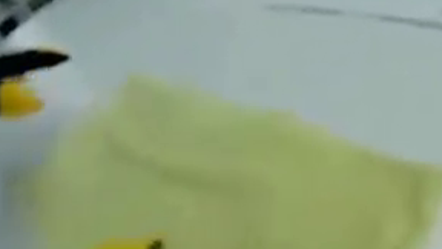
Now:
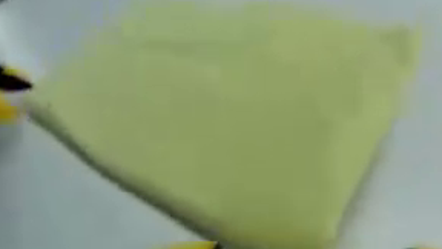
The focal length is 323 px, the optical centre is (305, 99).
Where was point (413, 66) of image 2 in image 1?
[430, 242]
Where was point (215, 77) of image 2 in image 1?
[191, 232]
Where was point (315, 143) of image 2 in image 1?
out of view
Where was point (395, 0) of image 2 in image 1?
[422, 108]
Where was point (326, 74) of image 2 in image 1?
out of view
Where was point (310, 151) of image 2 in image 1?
out of view
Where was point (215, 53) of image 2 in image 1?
[195, 189]
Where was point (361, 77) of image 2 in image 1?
out of view
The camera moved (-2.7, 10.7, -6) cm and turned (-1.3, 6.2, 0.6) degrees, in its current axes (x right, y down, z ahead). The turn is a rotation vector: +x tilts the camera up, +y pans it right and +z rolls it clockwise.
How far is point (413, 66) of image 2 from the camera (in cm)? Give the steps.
In image 1: (430, 242)
Lens distortion: too large to triangulate
Depth by eye ≈ 24.0 cm
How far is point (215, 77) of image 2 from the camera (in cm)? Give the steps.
In image 1: (191, 232)
Lens distortion: too large to triangulate
Depth by eye ≈ 25.4 cm
